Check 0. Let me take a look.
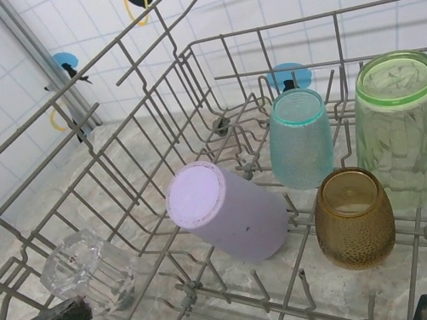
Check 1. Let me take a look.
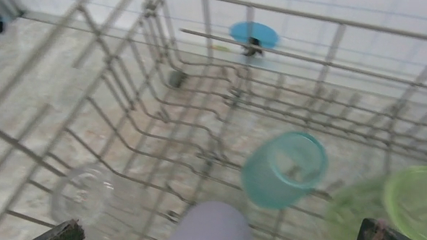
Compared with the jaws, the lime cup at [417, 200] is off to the right.
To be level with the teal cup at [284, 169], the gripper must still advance 14.5 cm.
